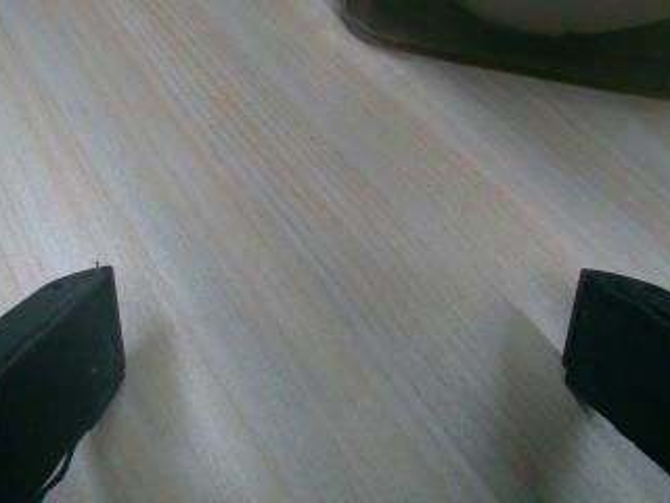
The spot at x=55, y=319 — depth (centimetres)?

6.1

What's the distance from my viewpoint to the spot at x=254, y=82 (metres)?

0.132

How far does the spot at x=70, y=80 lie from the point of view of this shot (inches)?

5.1

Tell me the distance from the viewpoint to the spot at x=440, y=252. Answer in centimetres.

11.0

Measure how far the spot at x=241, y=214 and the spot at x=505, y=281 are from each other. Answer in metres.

0.064

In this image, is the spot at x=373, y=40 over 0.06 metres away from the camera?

Yes.

